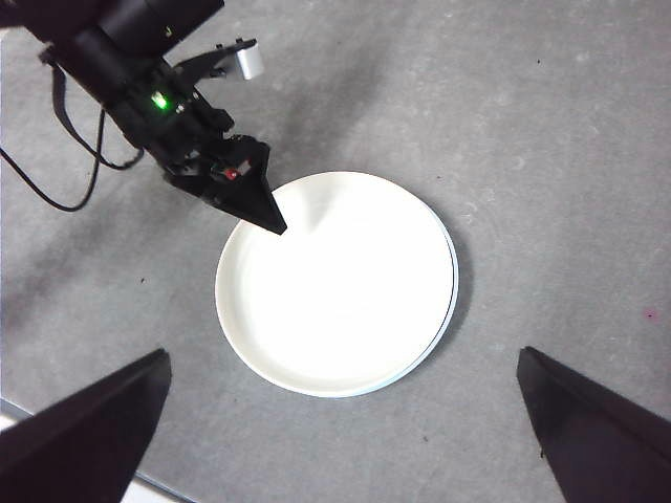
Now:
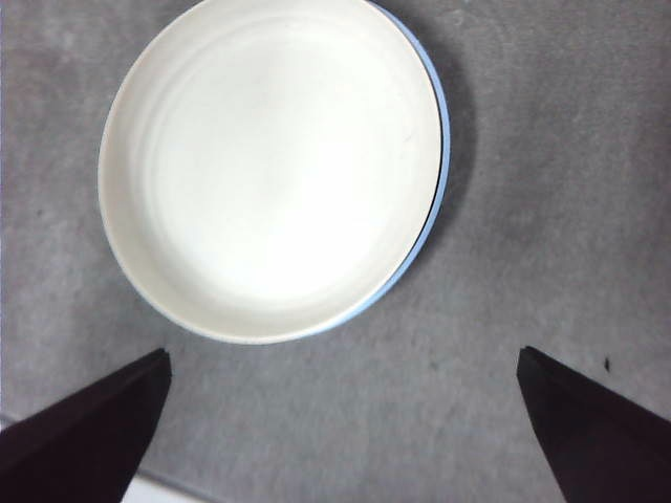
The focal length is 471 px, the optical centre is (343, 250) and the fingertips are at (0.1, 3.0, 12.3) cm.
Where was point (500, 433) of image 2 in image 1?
[466, 493]
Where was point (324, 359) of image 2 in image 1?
[345, 423]
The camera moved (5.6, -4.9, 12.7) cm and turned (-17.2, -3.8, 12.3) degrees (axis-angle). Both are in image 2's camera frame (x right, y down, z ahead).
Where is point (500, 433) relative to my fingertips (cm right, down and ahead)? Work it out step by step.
In image 1: (466, 493)
Lens distortion: small
Without the rotation = (466, 493) rotated by (17.2, 3.8, -12.3) degrees = (518, 306)
Shift in y = 306 − 433 = -127 px
Pixels from centre = 306 − 250 = 56 px
Depth = (focal length × move down − pixels from centre × move ahead) / shift = (471 × (-4.9) − 56 × 12.7) / (-127) = (-2307.9 − 711.2) / (-127) = -3019.1 / (-127) = 23.8 cm
Right of the camera = (x − centre x) × depth / focal length = (500 − 343) × 23.8 / 471 = 7.9 cm
Down from the camera = (y − centre y) × depth / focal length = (433 − 250) × 23.8 / 471 = 9.2 cm
Offset = (right, down, depth) − fingertips = (7.9, 9.2, 23.8) − (0.1, 3.0, 12.3) = (7.8, 6.2, 11.5) cm
Would closing now pinch that exact spot? no
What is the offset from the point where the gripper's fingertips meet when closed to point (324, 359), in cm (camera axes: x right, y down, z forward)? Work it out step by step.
In image 1: (345, 423)
Lens distortion: small
Without the rotation = (345, 423) rotated by (17.2, 3.8, -12.3) degrees = (395, 268)
Shift in y = 268 − 359 = -91 px
Pixels from centre = 268 − 250 = 18 px
Depth = (focal length × move down − pixels from centre × move ahead) / shift = (471 × (-4.9) − 18 × 12.7) / (-91) = (-2307.9 − 228.6) / (-91) = -2536.5 / (-91) = 27.9 cm
Right of the camera = (x − centre x) × depth / focal length = (324 − 343) × 27.9 / 471 = -1.1 cm
Down from the camera = (y − centre y) × depth / focal length = (359 − 250) × 27.9 / 471 = 6.5 cm
Offset = (right, down, depth) − fingertips = (-1.1, 6.5, 27.9) − (0.1, 3.0, 12.3) = (-1.2, 3.5, 15.6) cm
Would closing now pinch that exact spot? no
